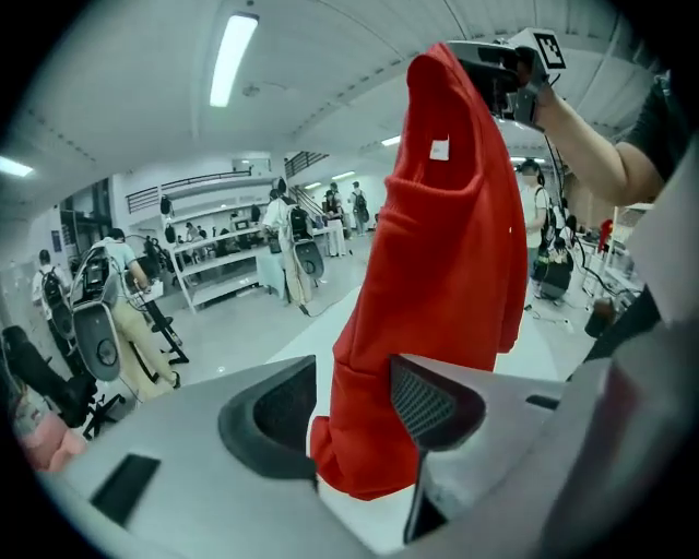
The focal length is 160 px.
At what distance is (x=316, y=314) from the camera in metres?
1.846

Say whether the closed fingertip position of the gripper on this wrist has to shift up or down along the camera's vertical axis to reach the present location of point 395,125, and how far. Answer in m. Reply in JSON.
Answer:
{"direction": "up", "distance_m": 3.156}

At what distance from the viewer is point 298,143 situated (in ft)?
9.615

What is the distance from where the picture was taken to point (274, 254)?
203.5 centimetres

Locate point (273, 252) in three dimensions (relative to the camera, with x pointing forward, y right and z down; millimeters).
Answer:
(2112, -1080, -310)

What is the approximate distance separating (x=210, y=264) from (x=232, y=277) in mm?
733

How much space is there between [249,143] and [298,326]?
11.819 feet

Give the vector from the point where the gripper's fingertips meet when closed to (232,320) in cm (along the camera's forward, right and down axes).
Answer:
(169.4, -155.8, 52.8)

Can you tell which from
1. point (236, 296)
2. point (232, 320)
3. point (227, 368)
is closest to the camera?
point (227, 368)

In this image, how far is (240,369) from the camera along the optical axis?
1.131 m

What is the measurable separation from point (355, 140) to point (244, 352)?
465.8 centimetres

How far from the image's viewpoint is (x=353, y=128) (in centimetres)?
275.8

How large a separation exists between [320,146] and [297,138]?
70.2 cm

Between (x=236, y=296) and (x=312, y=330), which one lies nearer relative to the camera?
(x=312, y=330)

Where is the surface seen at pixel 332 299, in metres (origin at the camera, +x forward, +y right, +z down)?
(2.140, -0.265, 0.321)

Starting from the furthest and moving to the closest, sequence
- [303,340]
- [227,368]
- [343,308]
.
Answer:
[227,368] > [343,308] > [303,340]

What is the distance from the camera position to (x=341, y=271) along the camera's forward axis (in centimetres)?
307.2

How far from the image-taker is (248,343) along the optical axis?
56.63 inches

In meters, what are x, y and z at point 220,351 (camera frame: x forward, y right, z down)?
(1.309, -1.336, 0.765)

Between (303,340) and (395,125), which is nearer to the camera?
(303,340)

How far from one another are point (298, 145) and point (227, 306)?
11.458 feet

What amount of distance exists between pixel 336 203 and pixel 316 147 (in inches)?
56.89

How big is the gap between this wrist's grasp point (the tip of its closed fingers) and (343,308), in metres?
0.408

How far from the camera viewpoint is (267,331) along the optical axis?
63.30 inches

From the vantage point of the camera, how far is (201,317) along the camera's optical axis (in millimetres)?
1858

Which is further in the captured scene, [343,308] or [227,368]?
[227,368]
